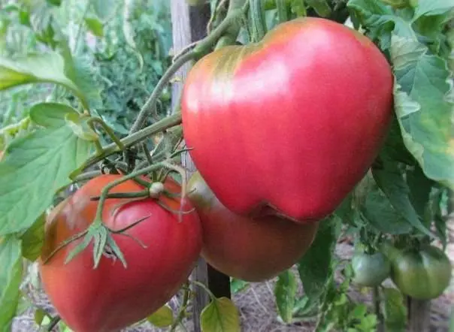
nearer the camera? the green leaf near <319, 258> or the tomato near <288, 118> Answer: The tomato is closest.
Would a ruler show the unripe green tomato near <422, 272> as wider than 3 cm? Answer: Yes.
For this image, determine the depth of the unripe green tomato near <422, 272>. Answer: The camera is 91.7 cm from the unripe green tomato near <422, 272>.
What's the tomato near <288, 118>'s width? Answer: I'd say 9.3 cm.
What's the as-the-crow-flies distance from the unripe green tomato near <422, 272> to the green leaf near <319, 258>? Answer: Looks like 39.7 cm.
